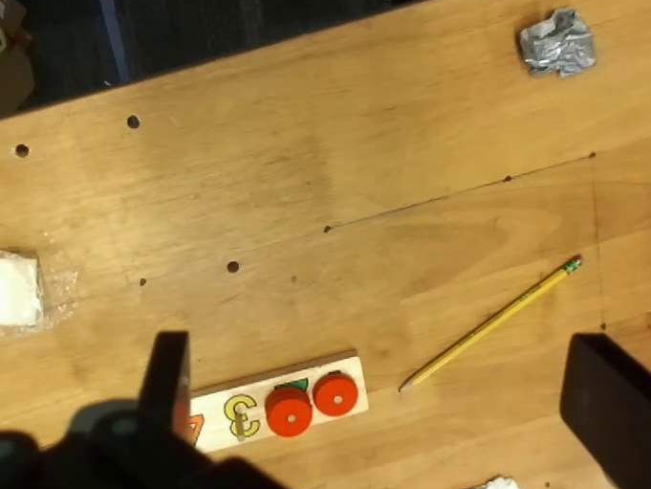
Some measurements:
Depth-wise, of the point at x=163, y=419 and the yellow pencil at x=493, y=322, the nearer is the point at x=163, y=419.
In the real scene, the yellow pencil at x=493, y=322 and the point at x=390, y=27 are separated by 25cm, point to point.
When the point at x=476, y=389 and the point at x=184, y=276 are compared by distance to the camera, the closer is the point at x=184, y=276.
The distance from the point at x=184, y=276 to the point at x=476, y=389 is 27cm.
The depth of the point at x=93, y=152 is 48cm.
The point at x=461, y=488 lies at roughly 66cm from the camera.
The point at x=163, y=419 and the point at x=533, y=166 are 48cm apart.
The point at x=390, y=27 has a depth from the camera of 50cm.
